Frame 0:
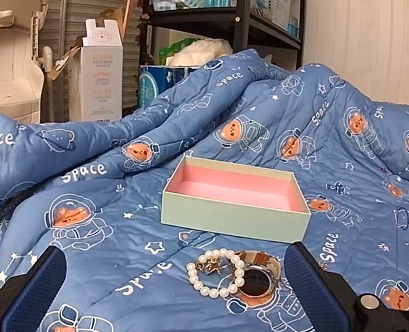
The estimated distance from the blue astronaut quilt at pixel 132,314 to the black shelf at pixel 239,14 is 90.2 centimeters.
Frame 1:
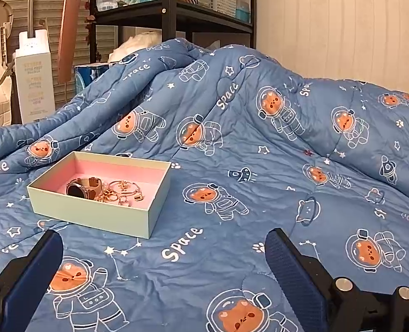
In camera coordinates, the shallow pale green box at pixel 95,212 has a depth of 32.0 centimeters.
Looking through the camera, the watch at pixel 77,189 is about 36.3 centimeters away.
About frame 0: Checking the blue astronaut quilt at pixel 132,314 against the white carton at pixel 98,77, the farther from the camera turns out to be the white carton.
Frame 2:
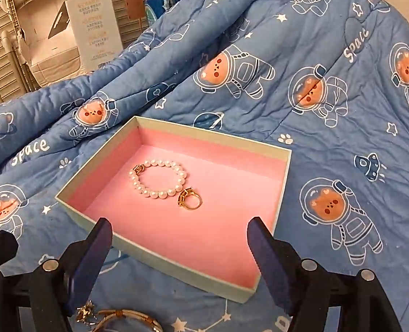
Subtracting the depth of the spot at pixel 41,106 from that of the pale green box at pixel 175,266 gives -11.5 centimeters.
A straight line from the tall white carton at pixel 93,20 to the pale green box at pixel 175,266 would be 56.0 centimeters long.
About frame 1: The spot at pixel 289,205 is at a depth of 42.1 centimeters.
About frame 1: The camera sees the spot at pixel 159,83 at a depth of 59.6 centimeters.
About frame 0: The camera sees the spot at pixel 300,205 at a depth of 38.4 centimeters.
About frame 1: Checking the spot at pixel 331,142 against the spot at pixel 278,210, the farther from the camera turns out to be the spot at pixel 331,142.
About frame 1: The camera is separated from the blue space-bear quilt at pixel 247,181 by 50.0 centimeters.
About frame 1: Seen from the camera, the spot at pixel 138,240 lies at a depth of 32.4 centimeters.
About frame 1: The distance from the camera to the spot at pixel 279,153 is 56.6 centimeters.
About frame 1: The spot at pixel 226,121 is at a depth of 56.8 centimeters.
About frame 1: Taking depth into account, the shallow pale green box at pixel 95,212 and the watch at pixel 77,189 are 7.2 centimeters apart.
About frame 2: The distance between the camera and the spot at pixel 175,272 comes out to 16.0 centimeters.
